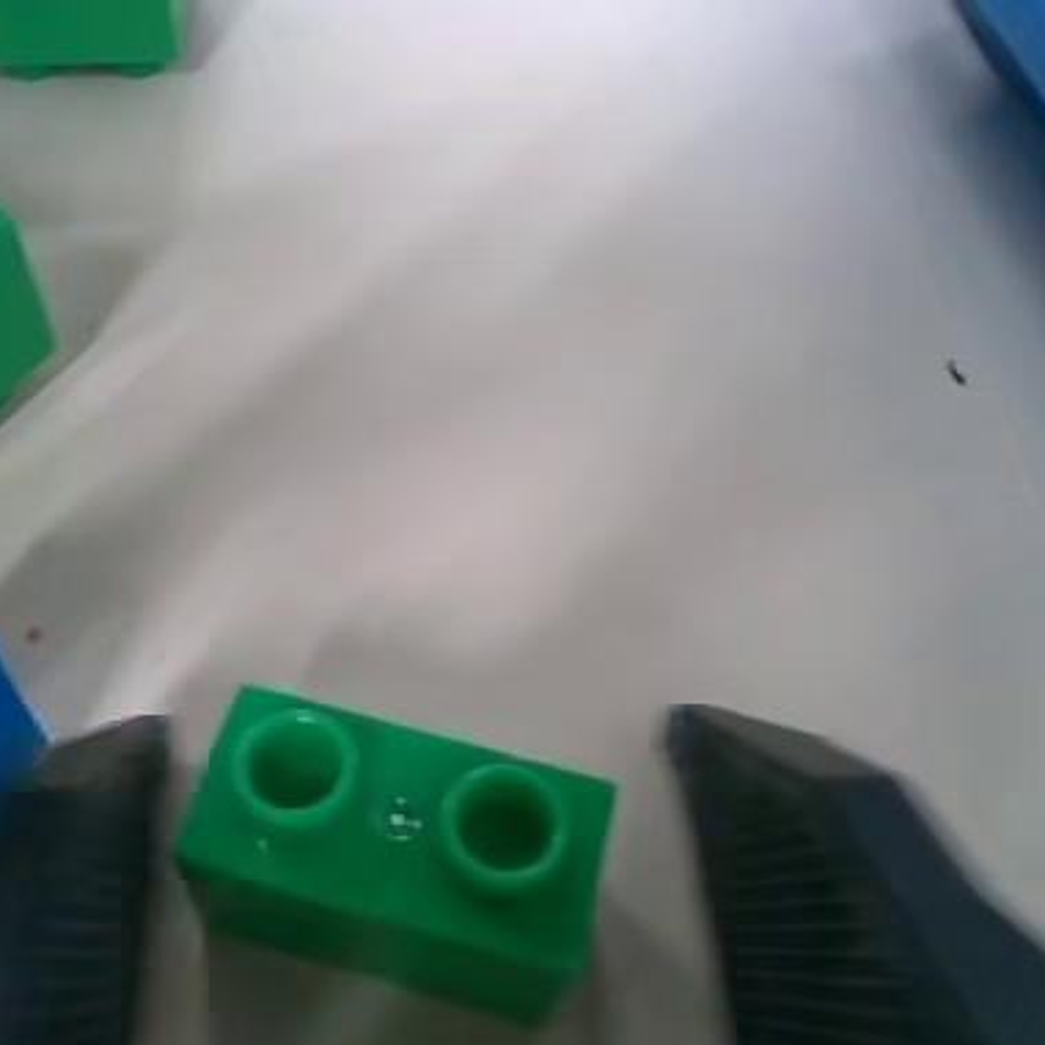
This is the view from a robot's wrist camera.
**Question:** Checking: how far is the narrow green block from my camera right now (meters)? Answer in JSON.
**Answer:** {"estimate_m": 0.09}

**Question:** Measure longest side of the narrow green block. In meters, please. Answer in JSON.
**Answer:** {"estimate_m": 0.03}

